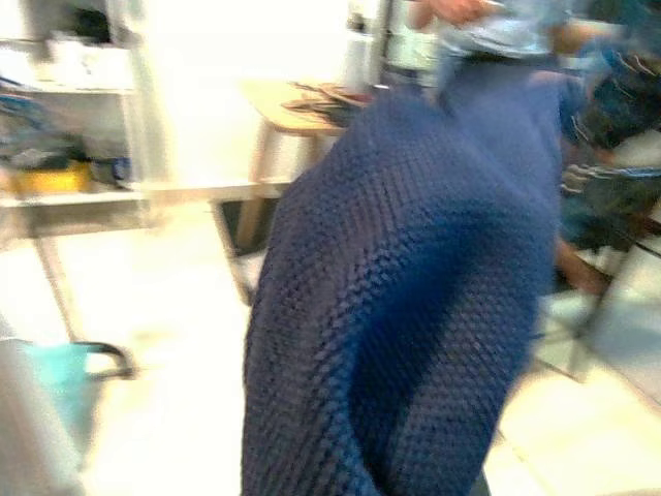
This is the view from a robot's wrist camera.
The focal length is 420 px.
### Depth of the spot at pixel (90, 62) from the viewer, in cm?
around 148.4 cm

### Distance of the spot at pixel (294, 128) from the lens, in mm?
around 1058 mm

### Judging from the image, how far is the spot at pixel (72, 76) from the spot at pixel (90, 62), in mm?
around 101 mm

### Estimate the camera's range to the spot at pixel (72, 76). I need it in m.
around 1.521 m

